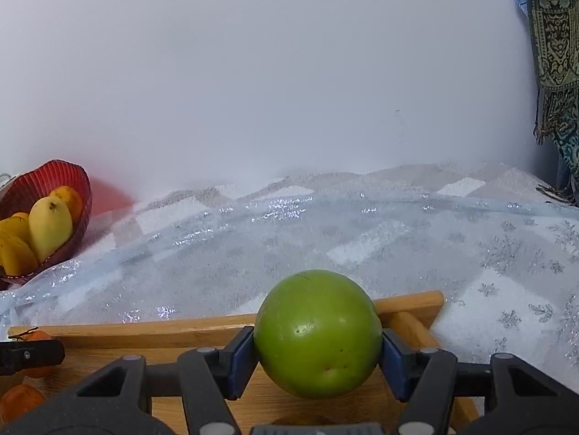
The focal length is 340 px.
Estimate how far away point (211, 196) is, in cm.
47.7
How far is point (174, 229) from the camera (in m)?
0.370
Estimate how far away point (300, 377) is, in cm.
11.2
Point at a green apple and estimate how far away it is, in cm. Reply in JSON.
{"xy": [318, 340], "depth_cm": 11.0}
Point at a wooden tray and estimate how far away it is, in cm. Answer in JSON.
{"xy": [92, 346], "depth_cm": 21.6}
